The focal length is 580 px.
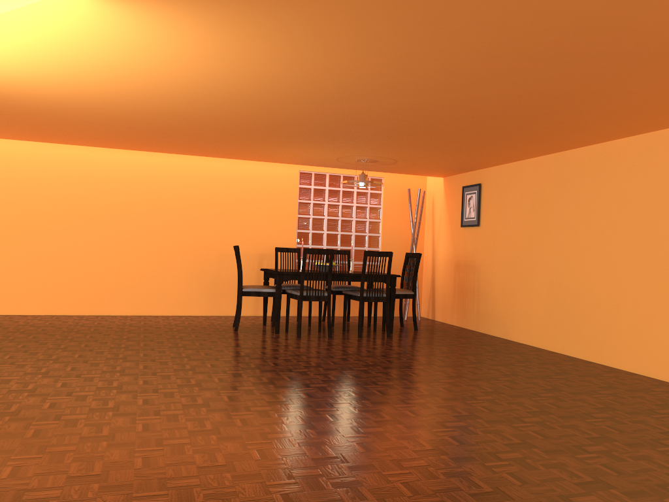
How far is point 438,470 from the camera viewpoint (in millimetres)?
2117

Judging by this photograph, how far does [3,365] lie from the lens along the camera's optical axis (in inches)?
140

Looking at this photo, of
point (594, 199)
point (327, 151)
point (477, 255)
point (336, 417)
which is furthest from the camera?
point (477, 255)

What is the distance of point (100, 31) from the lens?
256 centimetres

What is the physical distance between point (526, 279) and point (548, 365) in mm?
1225

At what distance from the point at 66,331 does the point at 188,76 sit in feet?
9.34

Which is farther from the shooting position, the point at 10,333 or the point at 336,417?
the point at 10,333

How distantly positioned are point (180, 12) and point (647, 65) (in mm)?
2119

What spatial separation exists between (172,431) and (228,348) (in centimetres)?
206

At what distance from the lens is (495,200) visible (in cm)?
588

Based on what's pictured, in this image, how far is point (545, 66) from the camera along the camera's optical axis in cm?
280

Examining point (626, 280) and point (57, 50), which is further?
point (626, 280)

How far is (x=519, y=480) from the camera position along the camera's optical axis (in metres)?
2.05

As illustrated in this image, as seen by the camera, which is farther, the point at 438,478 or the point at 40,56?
the point at 40,56

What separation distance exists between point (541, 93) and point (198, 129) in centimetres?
267

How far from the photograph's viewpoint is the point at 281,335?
17.2 ft

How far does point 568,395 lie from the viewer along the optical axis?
3368 mm

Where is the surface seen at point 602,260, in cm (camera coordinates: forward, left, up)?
(448, -207, -7)

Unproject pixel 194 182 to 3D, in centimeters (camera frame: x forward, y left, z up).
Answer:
(644, 156, 76)

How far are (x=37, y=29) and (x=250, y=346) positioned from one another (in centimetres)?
276

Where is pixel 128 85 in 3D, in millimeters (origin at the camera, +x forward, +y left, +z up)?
(3430, 1220, 980)

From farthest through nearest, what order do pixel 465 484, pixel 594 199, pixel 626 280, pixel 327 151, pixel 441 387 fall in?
pixel 327 151 → pixel 594 199 → pixel 626 280 → pixel 441 387 → pixel 465 484

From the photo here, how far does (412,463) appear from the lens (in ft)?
7.15
